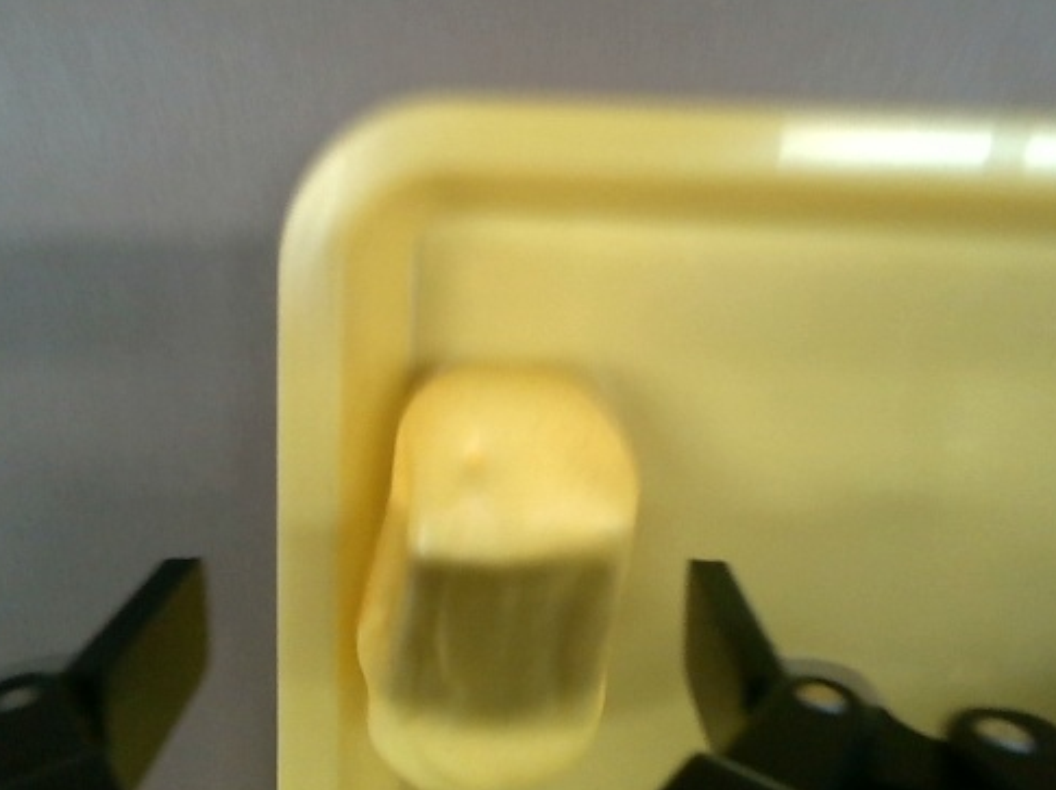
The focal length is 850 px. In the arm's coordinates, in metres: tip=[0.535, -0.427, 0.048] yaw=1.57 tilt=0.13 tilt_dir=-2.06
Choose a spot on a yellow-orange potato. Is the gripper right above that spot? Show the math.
Yellow-orange potato: at (495, 575)
Going straight down, the gripper lands at: (467, 573)
Error right in the picture ≈ 0.006 m
Error up in the picture ≈ -0.001 m
Picture right, in the arm's axes = (cos(yaw), sin(yaw)) = (cos(1.57), sin(1.57)) = (0.001, 1.000)
Picture up, in the arm's axes = (-sin(yaw), cos(yaw)) = (-1.000, 0.001)
Move = error right × picture right + error up × picture up = 0.006 × (0.001, 1.000) + (-0.001) × (-1.000, 0.001) = (0.001, 0.006) m
Goal = tip + move = (0.535, -0.427) + (0.001, 0.006) = (0.536, -0.421) m
Length of the move = √(0.001² + 0.006²) = 0.006 m
Lined up (within 0.02 m)? 0.006 < 0.02, so yes
